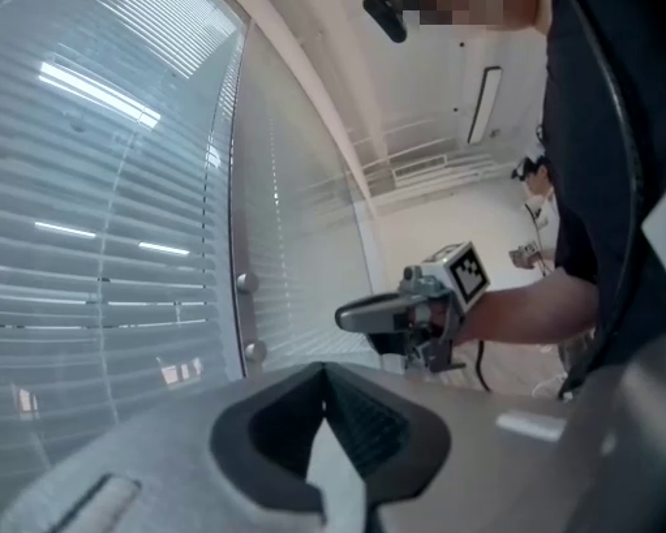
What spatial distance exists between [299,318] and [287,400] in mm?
389

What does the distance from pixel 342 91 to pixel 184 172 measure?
94.11 inches

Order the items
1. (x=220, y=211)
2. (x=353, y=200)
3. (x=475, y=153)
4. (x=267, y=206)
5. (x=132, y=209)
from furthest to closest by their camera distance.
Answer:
1. (x=475, y=153)
2. (x=353, y=200)
3. (x=267, y=206)
4. (x=220, y=211)
5. (x=132, y=209)

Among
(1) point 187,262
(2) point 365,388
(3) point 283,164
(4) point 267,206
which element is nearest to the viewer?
(2) point 365,388

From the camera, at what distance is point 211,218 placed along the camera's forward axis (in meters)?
0.28

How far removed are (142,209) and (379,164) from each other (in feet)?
11.10

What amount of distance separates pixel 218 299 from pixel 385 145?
3.17 meters

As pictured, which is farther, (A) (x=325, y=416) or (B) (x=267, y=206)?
(B) (x=267, y=206)

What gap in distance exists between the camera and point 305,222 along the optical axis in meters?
0.61

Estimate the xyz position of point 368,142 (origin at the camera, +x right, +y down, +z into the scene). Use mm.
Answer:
(534, -1774, 2563)

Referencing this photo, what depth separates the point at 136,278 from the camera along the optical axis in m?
0.16

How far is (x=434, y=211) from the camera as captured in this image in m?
3.00

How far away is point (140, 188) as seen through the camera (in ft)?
0.56

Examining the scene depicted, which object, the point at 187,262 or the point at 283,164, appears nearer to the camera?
the point at 187,262

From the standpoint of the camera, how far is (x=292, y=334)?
0.41 metres

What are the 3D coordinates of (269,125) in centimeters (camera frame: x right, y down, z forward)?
(-19.1, -44.6, 52.1)

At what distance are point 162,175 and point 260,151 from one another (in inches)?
12.06

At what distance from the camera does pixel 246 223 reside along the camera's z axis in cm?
35.4

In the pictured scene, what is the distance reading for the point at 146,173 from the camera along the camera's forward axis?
0.18 metres

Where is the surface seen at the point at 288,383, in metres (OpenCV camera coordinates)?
(-0.019, 0.052, 0.078)

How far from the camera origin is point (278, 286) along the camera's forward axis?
0.41 metres

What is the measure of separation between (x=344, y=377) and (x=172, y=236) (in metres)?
0.26

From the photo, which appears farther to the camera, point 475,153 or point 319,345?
point 475,153
